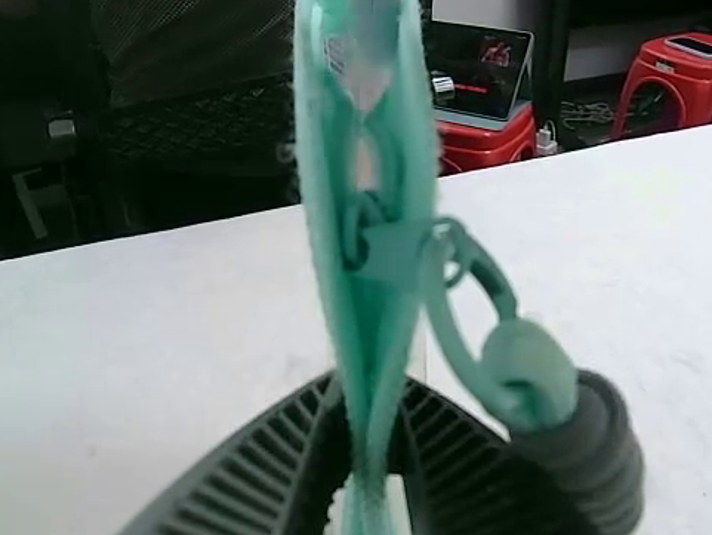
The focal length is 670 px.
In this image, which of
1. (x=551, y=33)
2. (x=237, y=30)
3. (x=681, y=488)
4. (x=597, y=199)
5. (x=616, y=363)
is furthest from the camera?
(x=551, y=33)

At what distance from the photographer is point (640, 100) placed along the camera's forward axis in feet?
8.479

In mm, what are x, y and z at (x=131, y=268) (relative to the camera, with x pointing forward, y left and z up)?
(455, 149, -1)

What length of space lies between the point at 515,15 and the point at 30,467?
2.597 metres

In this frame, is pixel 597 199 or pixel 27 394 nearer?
pixel 27 394

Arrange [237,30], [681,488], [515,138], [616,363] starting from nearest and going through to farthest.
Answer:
1. [681,488]
2. [616,363]
3. [237,30]
4. [515,138]

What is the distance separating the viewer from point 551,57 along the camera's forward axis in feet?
8.106

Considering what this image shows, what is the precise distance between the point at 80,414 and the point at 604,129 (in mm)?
2461

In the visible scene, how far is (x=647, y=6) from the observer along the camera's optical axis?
260.2cm

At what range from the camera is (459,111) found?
4.636 ft

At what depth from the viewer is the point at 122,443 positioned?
33.2 centimetres

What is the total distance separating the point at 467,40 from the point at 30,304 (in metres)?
1.212

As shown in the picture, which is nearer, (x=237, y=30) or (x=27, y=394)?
(x=27, y=394)

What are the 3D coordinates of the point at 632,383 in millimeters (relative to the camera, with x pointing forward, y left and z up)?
(336, -141, -59)

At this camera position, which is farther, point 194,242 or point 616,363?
point 194,242

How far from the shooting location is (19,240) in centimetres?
164.5

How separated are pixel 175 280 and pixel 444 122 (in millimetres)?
1029

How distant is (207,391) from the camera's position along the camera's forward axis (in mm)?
356

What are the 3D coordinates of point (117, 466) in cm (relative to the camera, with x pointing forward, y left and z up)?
(32.1, 11.0, -9.2)

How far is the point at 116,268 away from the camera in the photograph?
17.95 inches

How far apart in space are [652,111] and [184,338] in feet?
8.324

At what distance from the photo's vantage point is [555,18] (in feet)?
7.977

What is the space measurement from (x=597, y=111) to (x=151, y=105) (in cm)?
220.5
